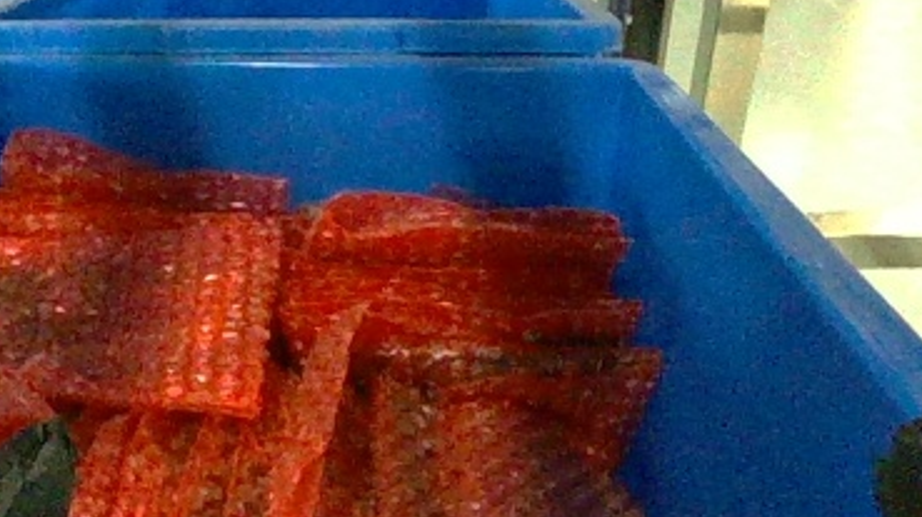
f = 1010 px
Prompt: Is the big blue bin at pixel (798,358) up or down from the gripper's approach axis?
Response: down

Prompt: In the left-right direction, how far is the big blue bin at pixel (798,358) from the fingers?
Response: 10.1 cm to the right

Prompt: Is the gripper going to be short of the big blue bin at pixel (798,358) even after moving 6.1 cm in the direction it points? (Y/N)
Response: Y

